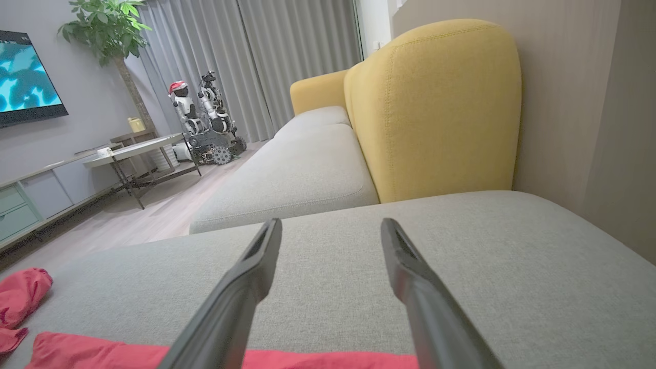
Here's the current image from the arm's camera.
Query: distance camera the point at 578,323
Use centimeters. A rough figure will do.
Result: It's about 23 centimeters away.
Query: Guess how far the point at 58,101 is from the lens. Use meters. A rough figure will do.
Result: Looks like 2.20 meters.
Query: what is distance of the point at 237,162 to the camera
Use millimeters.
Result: Depth: 2823 millimeters.
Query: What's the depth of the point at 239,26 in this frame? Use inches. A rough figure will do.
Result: Roughly 125 inches.
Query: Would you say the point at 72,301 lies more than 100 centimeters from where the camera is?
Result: nope
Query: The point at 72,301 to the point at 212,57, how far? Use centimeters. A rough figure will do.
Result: Best guess: 380 centimeters.
